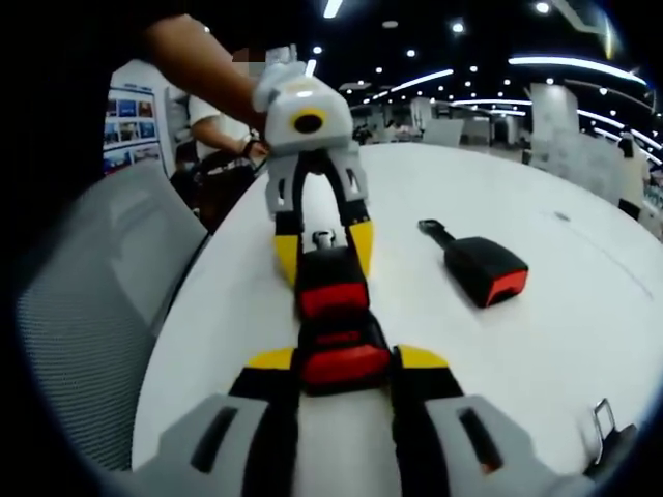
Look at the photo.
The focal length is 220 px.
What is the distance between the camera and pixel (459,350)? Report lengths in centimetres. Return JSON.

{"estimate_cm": 11.4}

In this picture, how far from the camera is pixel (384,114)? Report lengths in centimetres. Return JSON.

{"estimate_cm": 487.4}

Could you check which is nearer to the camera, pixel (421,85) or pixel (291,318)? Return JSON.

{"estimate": "pixel (291,318)"}

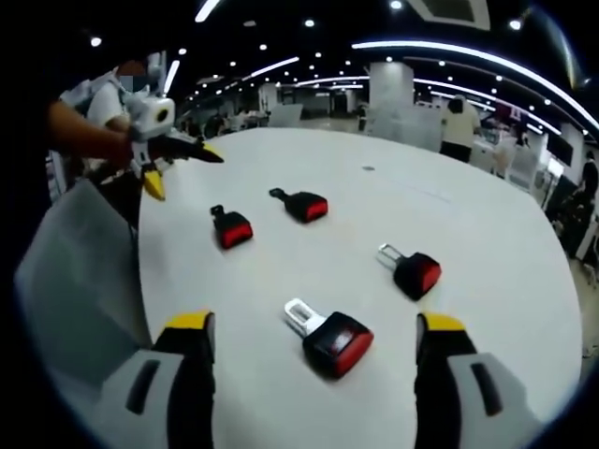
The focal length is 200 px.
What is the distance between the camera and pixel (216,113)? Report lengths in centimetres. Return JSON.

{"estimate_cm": 469.4}

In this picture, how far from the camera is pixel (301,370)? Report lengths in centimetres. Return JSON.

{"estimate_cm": 14.1}

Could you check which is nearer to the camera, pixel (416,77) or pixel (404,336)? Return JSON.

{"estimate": "pixel (404,336)"}

